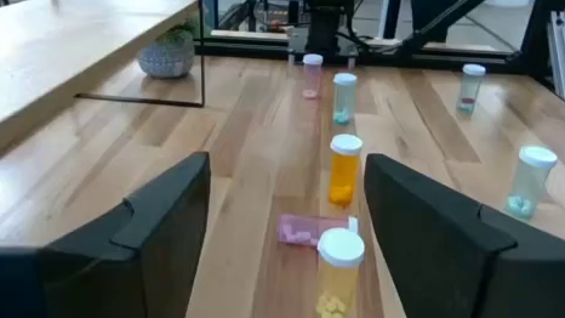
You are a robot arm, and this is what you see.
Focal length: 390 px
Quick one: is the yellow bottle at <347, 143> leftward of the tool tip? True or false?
false
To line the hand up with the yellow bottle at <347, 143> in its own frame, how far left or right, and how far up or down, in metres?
It's 0.065 m to the right and 0.094 m down in the gripper's frame.
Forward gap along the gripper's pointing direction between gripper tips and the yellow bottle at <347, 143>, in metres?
About 0.215 m, forward only.
